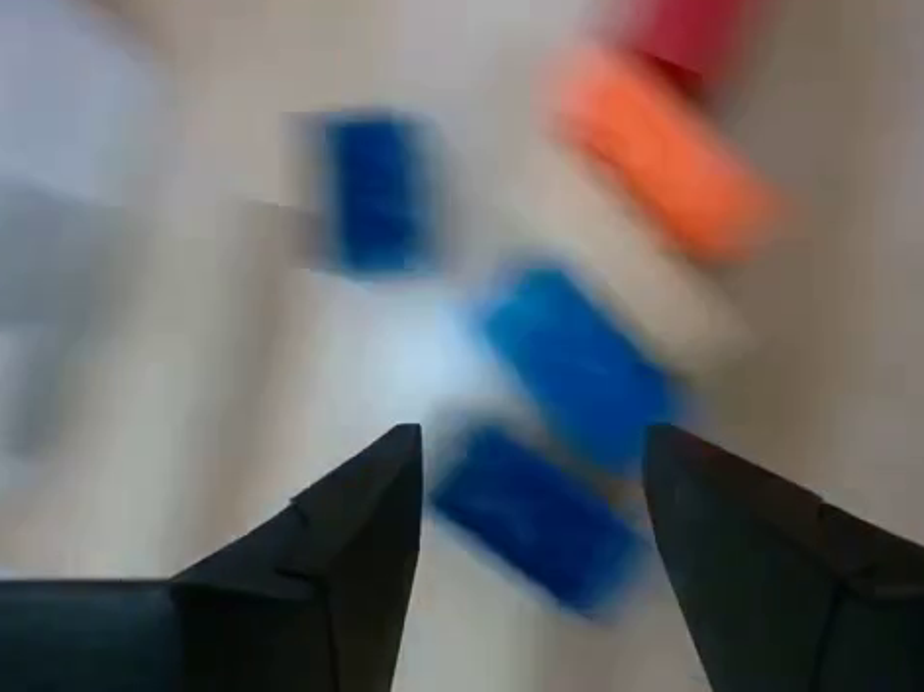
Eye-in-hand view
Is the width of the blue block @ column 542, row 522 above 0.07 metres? No.
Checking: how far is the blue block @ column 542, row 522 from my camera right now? 0.18 metres.
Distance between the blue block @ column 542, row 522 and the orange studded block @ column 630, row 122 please 0.12 metres.
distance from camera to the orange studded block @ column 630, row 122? 0.17 metres.
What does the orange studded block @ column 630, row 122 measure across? 0.03 metres.
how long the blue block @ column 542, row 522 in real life 0.06 metres.
